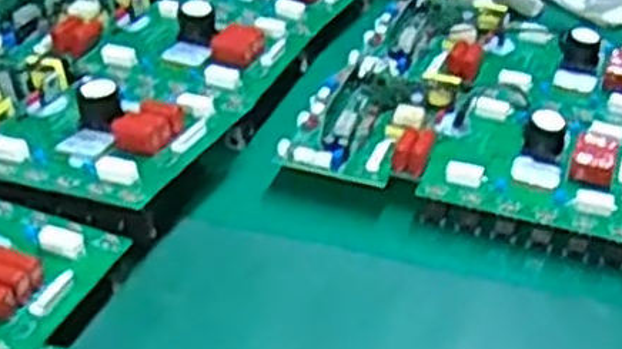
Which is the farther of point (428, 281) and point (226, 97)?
point (226, 97)

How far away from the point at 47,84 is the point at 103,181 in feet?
0.394

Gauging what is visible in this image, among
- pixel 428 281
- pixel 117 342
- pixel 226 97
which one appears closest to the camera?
pixel 117 342

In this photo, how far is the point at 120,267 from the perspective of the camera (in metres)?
0.556

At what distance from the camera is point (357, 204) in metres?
0.627

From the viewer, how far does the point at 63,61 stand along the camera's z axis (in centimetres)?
68.8

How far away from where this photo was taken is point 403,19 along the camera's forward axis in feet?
2.452

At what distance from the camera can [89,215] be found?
57.6 centimetres

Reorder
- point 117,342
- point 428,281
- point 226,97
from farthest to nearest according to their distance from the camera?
point 226,97 > point 428,281 > point 117,342

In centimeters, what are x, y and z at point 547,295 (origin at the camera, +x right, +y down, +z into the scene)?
(14.0, 7.2, 56.9)

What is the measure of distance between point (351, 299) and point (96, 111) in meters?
0.194

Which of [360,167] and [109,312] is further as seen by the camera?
[360,167]

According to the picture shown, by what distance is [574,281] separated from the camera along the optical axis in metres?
0.580

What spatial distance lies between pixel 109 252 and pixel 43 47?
0.727 feet

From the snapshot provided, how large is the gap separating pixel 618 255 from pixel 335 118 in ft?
0.651

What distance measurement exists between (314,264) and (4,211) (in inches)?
6.98

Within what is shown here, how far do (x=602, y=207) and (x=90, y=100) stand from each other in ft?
1.033

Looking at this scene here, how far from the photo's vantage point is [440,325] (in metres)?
0.542

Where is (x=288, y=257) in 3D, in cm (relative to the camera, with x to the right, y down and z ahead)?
(-1.3, 4.9, 57.4)

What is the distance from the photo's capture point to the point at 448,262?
0.589 meters

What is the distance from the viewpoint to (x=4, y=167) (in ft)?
1.923

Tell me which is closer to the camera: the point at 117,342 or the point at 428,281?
the point at 117,342

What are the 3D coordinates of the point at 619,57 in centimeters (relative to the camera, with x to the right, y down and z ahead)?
(23.0, -8.7, 71.3)
